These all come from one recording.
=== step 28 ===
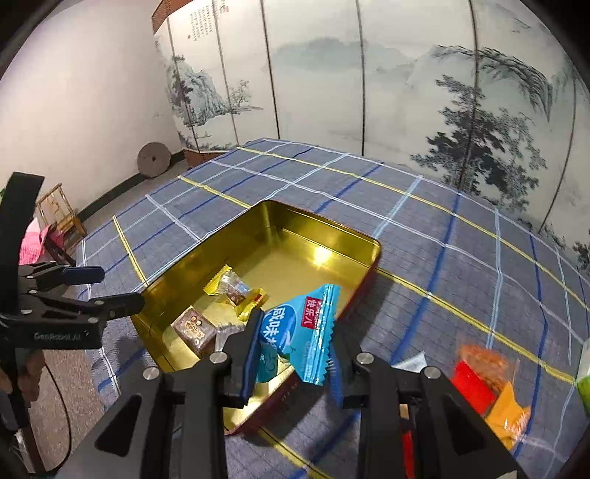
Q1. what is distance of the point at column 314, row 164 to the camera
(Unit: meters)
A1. From where the picture was taken, the point at column 314, row 164 is about 0.516m away.

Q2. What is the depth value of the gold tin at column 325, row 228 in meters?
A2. The estimated depth of the gold tin at column 325, row 228 from the camera is 0.277m.

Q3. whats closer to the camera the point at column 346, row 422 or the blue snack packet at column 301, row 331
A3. Comparing how far the point at column 346, row 422 and the blue snack packet at column 301, row 331 are from the camera, the nearer is the blue snack packet at column 301, row 331.

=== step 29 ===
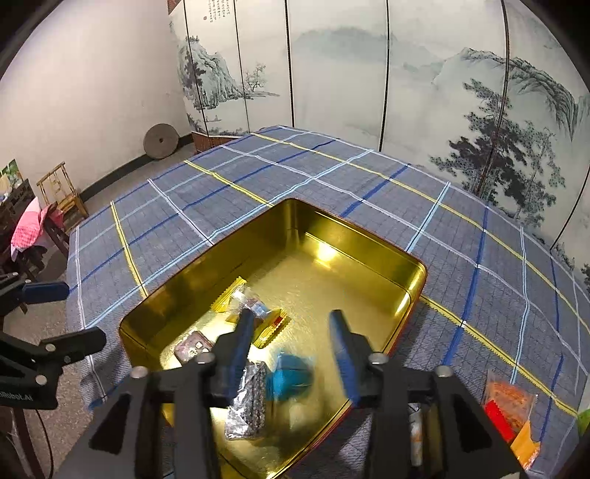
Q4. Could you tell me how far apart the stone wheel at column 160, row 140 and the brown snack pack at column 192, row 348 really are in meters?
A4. Taking depth into account, the stone wheel at column 160, row 140 and the brown snack pack at column 192, row 348 are 3.008m apart.

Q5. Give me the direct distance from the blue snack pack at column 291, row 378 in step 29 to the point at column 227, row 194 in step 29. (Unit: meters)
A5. The blue snack pack at column 291, row 378 in step 29 and the point at column 227, row 194 in step 29 are 0.312m apart.

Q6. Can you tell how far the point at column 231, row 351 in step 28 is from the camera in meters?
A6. The point at column 231, row 351 in step 28 lies at roughly 0.081m from the camera.

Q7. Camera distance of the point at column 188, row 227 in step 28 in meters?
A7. Measured from the camera, the point at column 188, row 227 in step 28 is 0.371m away.

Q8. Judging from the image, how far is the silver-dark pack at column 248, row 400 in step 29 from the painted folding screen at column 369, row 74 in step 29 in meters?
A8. The direct distance between the silver-dark pack at column 248, row 400 in step 29 and the painted folding screen at column 369, row 74 in step 29 works out to 1.108m.

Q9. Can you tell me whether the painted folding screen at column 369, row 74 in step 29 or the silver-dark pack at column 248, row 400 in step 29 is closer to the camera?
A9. Of the painted folding screen at column 369, row 74 in step 29 and the silver-dark pack at column 248, row 400 in step 29, the one in front from the camera's view is the silver-dark pack.

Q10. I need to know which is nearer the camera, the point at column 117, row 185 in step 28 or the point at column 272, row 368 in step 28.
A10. The nearer to the camera, of the point at column 117, row 185 in step 28 and the point at column 272, row 368 in step 28, is the point at column 272, row 368 in step 28.

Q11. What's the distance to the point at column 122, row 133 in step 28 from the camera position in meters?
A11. The point at column 122, row 133 in step 28 lies at roughly 1.897m from the camera.

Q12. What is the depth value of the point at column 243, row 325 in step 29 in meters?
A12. The point at column 243, row 325 in step 29 is at a depth of 0.101m.

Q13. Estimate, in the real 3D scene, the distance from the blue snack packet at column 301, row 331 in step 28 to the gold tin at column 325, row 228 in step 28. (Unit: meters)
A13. Going straight from the blue snack packet at column 301, row 331 in step 28 to the gold tin at column 325, row 228 in step 28 covers 0.198m.

